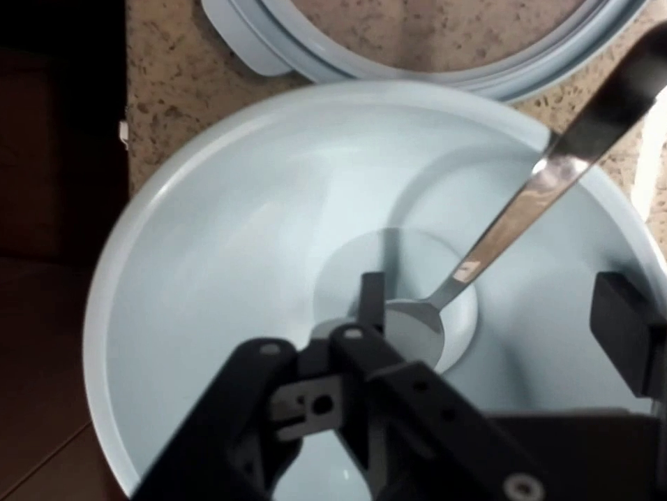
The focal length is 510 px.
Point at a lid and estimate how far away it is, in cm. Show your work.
Pixel: (439, 40)
Opposite edges: (234, 50), (598, 50)
Apparent size = 598 − 234 = 364 px
Physical size ≈ 14.3 cm
Depth = focal length × physical size / apparent size = 510 × 14.3 / 364 = 20.0 cm
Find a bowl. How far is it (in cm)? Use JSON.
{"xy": [352, 179], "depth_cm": 18.8}
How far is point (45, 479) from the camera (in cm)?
45.4
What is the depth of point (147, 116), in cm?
22.4
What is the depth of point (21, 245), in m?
1.085
